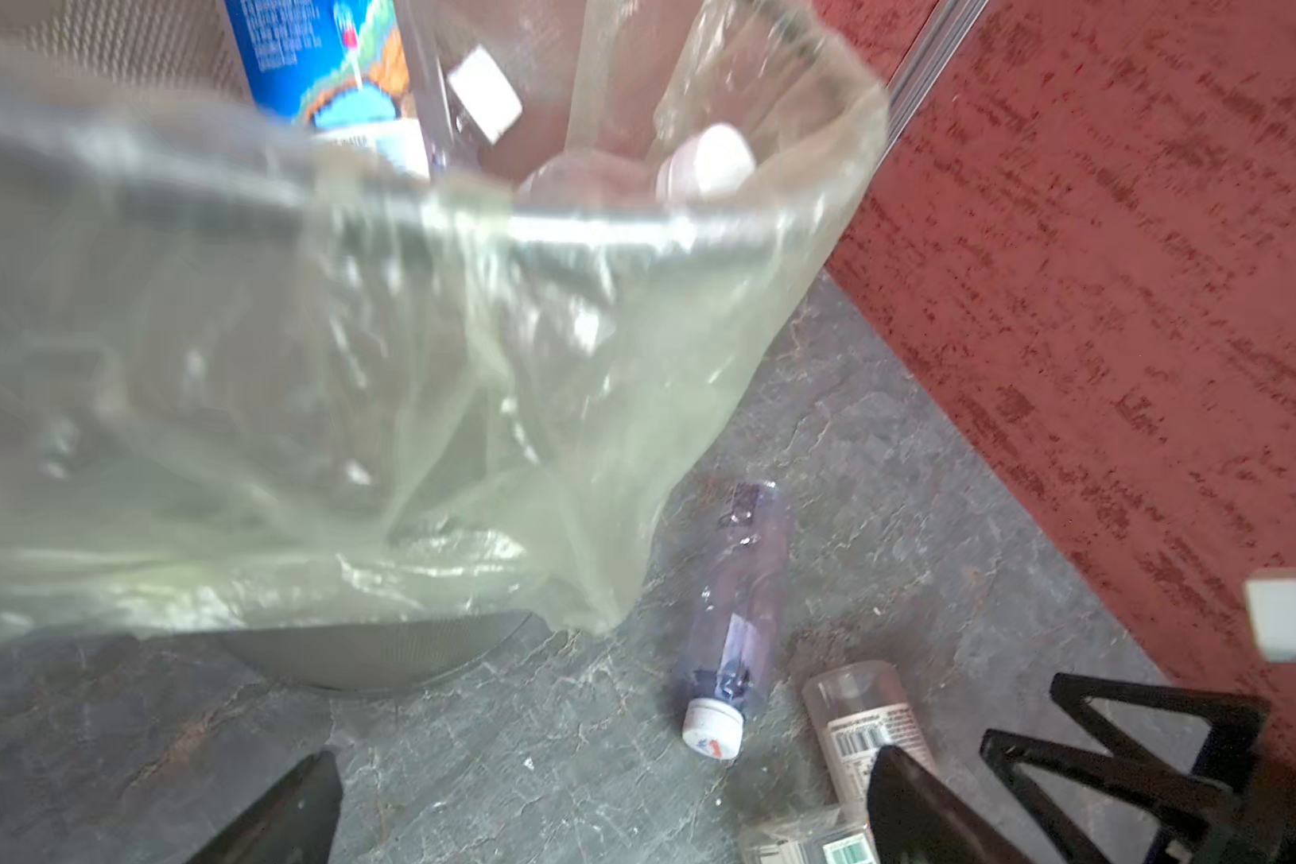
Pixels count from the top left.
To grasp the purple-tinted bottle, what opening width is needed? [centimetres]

5.0 centimetres

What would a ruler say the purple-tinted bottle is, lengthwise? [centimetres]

17.7 centimetres

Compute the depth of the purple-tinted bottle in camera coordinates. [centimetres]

31.5 centimetres

